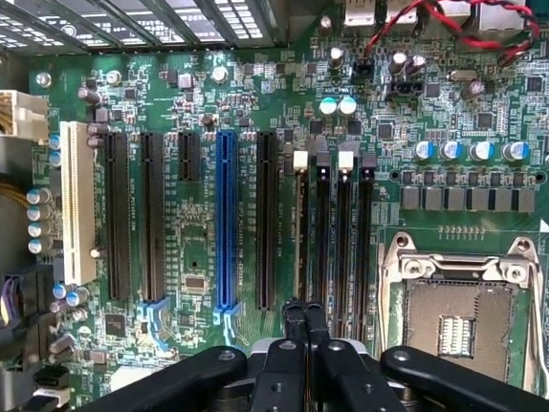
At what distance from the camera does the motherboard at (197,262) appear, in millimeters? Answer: 204 millimeters
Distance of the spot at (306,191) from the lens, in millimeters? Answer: 188 millimeters
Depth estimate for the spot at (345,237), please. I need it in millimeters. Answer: 188 millimeters
